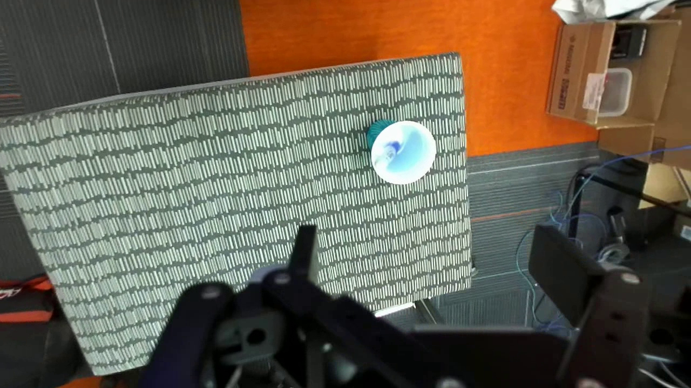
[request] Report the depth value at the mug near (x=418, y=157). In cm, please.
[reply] 60.3 cm
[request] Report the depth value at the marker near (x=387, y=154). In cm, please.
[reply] 62.3 cm
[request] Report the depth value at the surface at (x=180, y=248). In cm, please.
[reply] 67.8 cm
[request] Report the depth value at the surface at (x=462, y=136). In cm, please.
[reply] 72.0 cm
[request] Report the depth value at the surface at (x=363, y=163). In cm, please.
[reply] 69.8 cm
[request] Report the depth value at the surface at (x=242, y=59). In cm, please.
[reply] 109.5 cm
